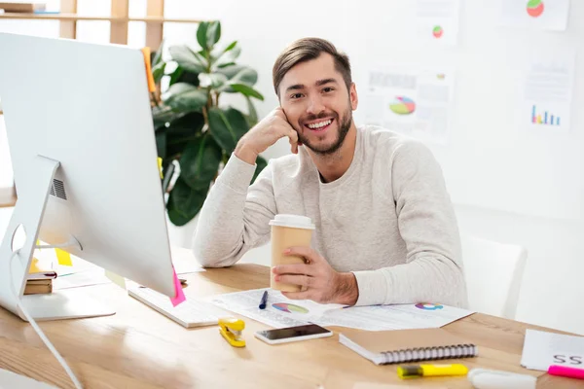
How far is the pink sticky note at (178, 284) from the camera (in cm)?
141.5
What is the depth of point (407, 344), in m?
1.41
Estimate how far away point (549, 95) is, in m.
3.16
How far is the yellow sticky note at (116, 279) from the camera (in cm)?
181.7
